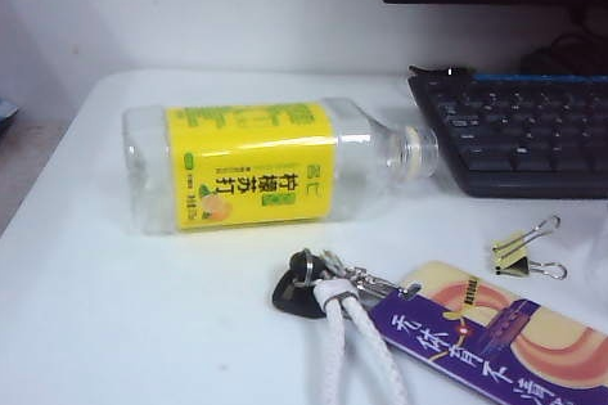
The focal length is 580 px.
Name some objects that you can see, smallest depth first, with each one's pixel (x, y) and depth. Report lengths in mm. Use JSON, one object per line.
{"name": "clear plastic bottle", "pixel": [201, 167], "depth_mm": 290}
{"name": "yellow binder clip", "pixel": [509, 255], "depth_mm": 303}

